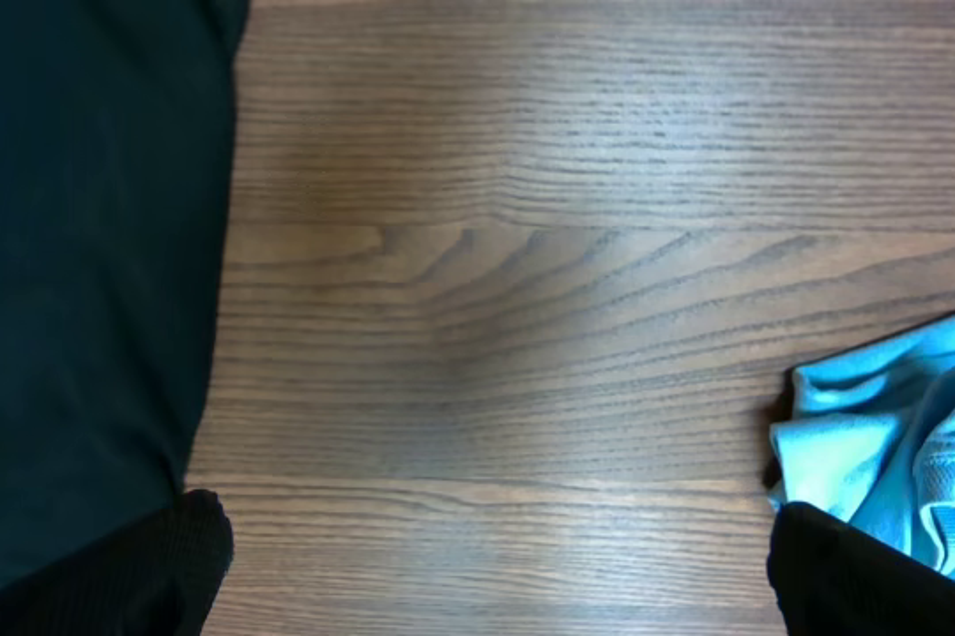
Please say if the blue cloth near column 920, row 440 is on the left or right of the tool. right
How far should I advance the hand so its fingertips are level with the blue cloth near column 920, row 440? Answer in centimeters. approximately 12.9cm
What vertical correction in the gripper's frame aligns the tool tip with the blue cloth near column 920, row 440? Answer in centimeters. 8.4cm down
